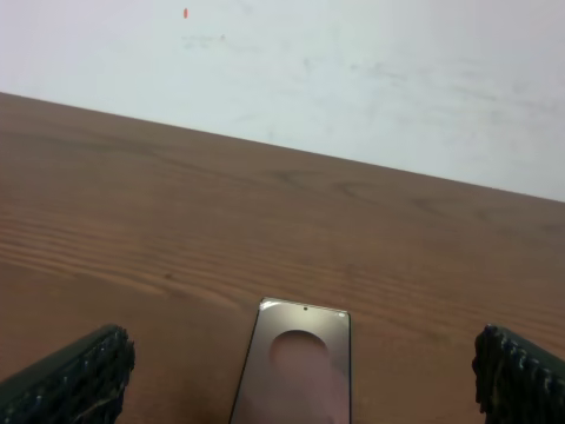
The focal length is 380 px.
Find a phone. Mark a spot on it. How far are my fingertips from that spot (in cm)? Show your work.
Where the fingertips would meet: at (302, 347), depth ≈ 9.5 cm
Phone: at (294, 384), depth ≈ 26.2 cm
Ahead = object depth - fingertip depth = 26.2 - 9.5 = 16.7 cm
Right of the fingertips ≈ -0.7 cm
Down from the fingertips ≈ 8.5 cm
Distance = √(ahead² + right² + down²) = √(16.7² + (-0.7)² + 8.5²) = 18.8 cm
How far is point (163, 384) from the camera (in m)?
0.250
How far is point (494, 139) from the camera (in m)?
0.595
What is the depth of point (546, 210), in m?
0.603
